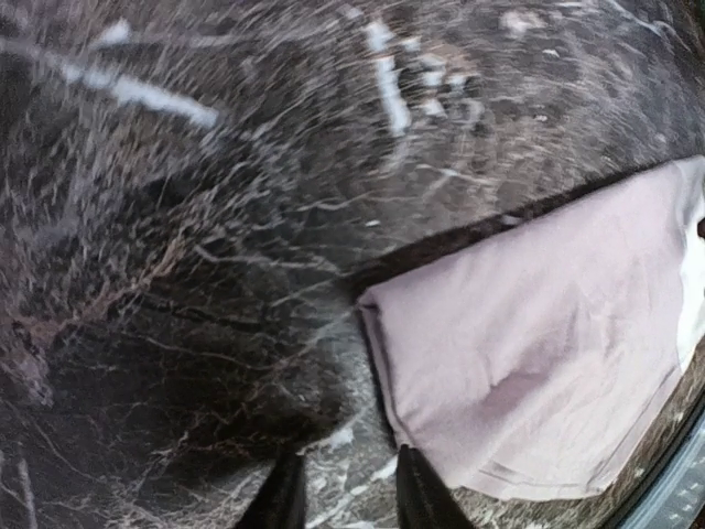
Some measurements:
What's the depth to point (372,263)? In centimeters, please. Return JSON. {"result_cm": 11.0}
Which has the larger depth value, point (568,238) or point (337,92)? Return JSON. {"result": "point (568,238)"}
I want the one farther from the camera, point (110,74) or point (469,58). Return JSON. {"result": "point (469,58)"}
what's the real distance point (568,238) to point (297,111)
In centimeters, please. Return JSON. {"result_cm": 11.3}
